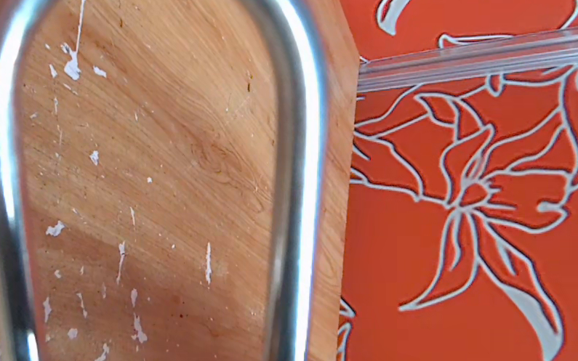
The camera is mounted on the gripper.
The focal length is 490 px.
Which of the spot at pixel (437, 83) and the spot at pixel (197, 274) is at the front, depth-wise?
Answer:
The spot at pixel (197, 274)
What's the as-the-crow-flies distance from the spot at pixel (454, 62) to the spot at pixel (497, 142)?
Answer:
135mm
Determine the distance from the spot at pixel (464, 118) to the spot at pixel (197, 274).
Answer:
601mm
camera to the spot at pixel (454, 62) distance pls
Answer:
854mm
What distance is there between the spot at pixel (454, 226) and the spot at pixel (452, 243)?
Answer:
24mm
